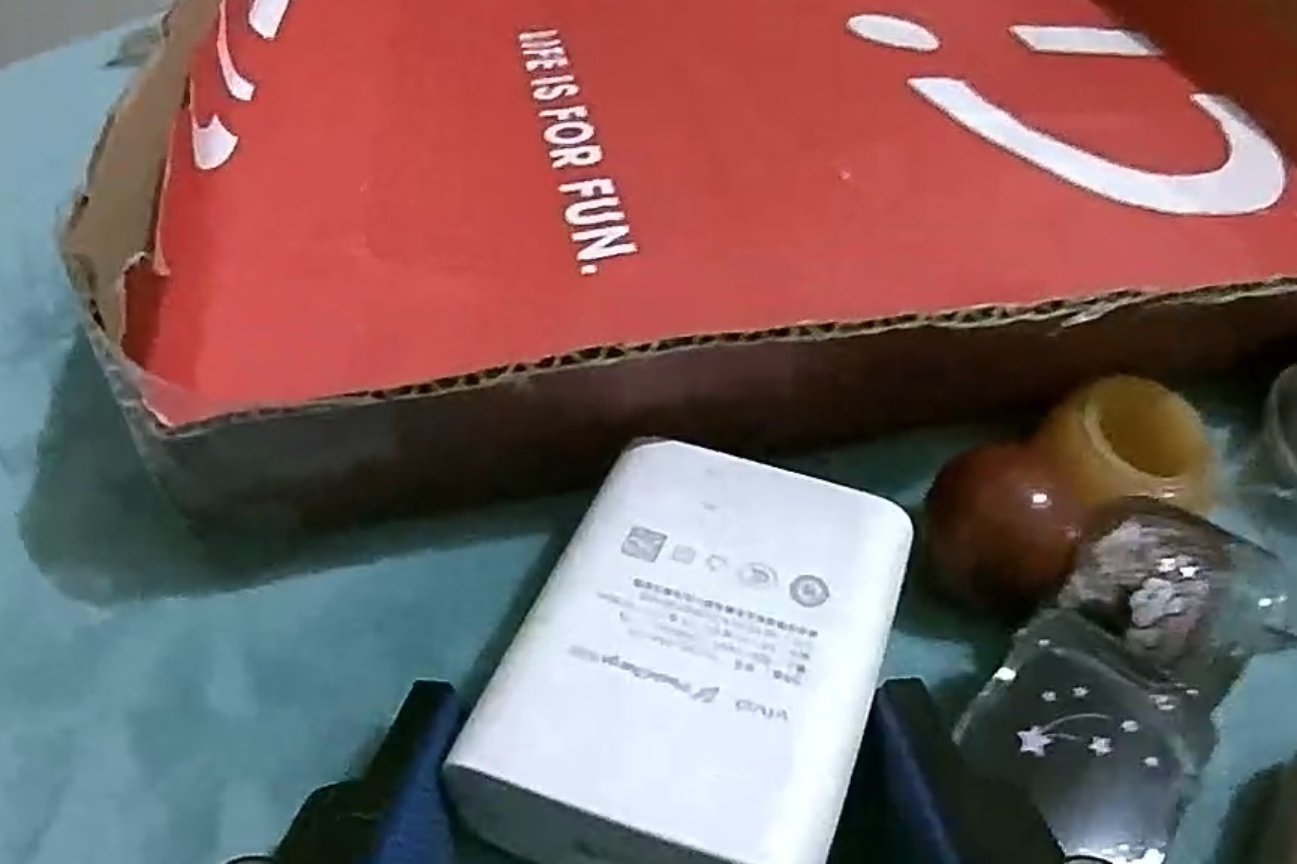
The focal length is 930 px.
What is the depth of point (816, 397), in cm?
13.8
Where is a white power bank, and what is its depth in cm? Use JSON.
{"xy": [703, 695], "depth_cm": 10.5}
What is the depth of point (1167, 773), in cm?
10.3
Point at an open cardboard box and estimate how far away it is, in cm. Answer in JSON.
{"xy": [793, 186], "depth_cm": 21.3}
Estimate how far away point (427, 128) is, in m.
0.222
